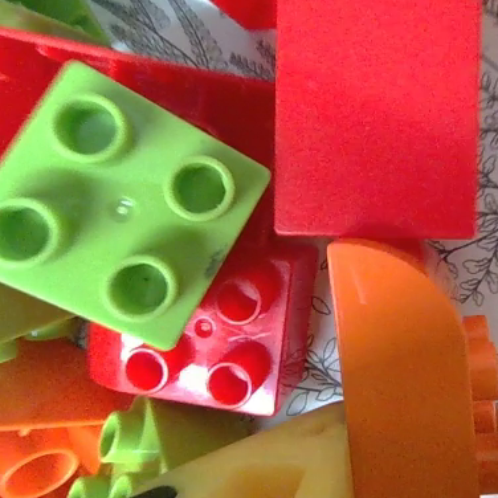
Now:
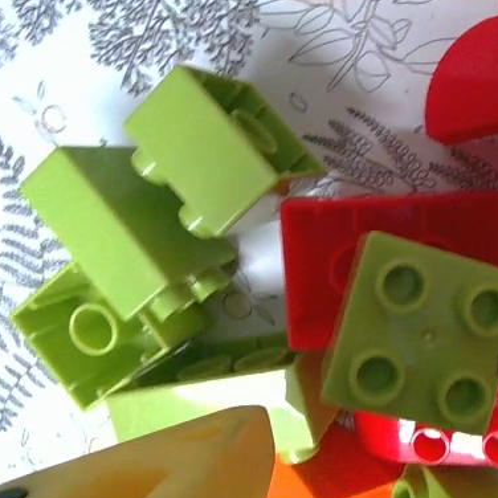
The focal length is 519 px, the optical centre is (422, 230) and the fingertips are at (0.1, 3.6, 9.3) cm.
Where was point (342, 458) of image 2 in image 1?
[51, 376]
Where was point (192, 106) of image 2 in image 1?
out of view
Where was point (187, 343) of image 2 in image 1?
out of view
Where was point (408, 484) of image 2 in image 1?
[119, 417]
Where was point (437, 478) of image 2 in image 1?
[154, 414]
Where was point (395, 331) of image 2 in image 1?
[65, 185]
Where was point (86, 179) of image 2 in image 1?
out of view
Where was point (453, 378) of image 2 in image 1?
[130, 261]
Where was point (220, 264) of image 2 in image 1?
out of view
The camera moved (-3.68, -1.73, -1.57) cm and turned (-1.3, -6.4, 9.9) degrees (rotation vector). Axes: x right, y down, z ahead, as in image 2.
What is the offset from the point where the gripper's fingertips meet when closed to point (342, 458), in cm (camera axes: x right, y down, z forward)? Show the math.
Same point in image 1: (51, 376)
Lens distortion: small
Without the rotation = (51, 376) rotated by (1.3, 6.4, -9.9) degrees = (161, 407)
Disparity in x = 161 - 342 = -181 px
Pixels from centre = 161 - 422 = -261 px
Depth = (focal length * move right - pixels from centre * move ahead) / disparity = (519 * (-3.68) - (-261) * (-1.57)) / (-181) = (-1909.92 - 409.77) / (-181) = -2319.69 / (-181) = 12.8 cm
Right of the camera = (x - centre x) * depth / focal length = (342 - 422) * 12.8 / 519 = -2.0 cm
Down from the camera = (y - centre y) * depth / focal length = (458 - 230) * 12.8 / 519 = 5.6 cm
Offset = (right, down, depth) - fingertips = (-2.0, 5.6, 12.8) - (0.1, 3.6, 9.3) = (-2.1, 2.0, 3.5) cm
Would the fingertips close on that exact spot? no
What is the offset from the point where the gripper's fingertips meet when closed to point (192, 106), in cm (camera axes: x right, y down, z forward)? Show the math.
Same point in image 1: out of view, so can't triangulate
Depth by eye: about 10.4 cm
Right of the camera = (x - centre x) * depth / focal length = (192 - 422) * 10.4 / 519 = -4.6 cm
Down from the camera = (y - centre y) * depth / focal length = (106 - 230) * 10.4 / 519 = -2.5 cm
Offset = (right, down, depth) - fingertips = (-4.6, -2.5, 10.4) - (0.1, 3.6, 9.3) = (-4.7, -6.1, 1.1) cm
Would the fingertips close on that exact spot? no
